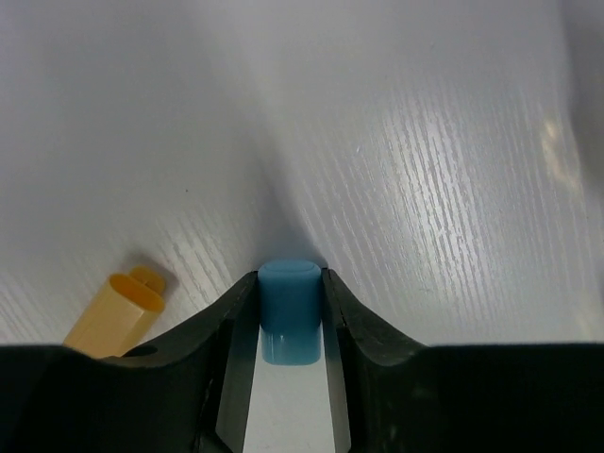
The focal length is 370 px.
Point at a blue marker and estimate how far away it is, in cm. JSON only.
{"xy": [290, 282], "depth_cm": 13.2}
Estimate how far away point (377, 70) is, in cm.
12.9
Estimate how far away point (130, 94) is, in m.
0.129
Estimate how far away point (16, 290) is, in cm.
15.1
